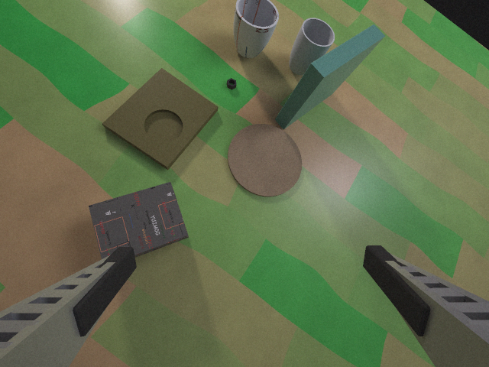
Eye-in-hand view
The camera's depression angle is 70°.
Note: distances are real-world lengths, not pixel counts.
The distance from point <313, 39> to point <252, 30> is 10.8 cm.
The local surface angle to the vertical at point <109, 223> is 90°.
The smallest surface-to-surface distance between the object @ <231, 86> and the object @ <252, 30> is 4.7 cm.
